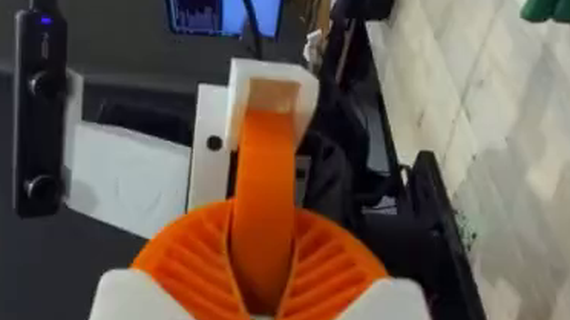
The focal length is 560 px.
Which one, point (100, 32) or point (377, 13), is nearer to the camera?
point (377, 13)

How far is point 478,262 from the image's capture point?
0.394m

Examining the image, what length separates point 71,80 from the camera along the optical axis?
32.7cm

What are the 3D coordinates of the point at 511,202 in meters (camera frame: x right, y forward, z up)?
(0.140, 0.360, -0.027)

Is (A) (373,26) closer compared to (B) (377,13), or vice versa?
(B) (377,13)

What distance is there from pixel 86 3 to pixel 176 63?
0.648 metres

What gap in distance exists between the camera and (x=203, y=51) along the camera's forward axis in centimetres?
357.6

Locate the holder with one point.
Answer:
[261, 78]

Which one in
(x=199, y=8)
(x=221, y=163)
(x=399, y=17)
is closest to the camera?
(x=221, y=163)

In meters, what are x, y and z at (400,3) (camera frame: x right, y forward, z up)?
(0.131, 0.665, 0.179)

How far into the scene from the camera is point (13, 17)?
3325 mm

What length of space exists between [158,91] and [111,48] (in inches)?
15.79

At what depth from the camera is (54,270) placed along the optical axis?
8.371ft

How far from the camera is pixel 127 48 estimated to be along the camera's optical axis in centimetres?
353.0

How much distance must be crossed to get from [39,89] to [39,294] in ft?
7.926

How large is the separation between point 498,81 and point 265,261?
0.306 metres

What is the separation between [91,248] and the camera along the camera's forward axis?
8.825 ft

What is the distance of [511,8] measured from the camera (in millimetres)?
393
